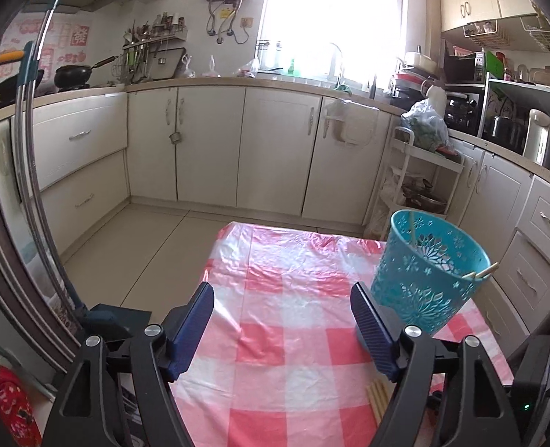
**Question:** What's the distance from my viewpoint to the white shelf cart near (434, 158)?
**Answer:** The range from the camera to the white shelf cart near (434, 158) is 30.6 in.

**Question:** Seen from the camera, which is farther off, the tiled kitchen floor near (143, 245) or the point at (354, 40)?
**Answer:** Comparing how far the tiled kitchen floor near (143, 245) and the point at (354, 40) are from the camera, the farther is the point at (354, 40).

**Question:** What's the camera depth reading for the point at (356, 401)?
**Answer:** As far as I can tell, the point at (356, 401) is 6.9 in from the camera.

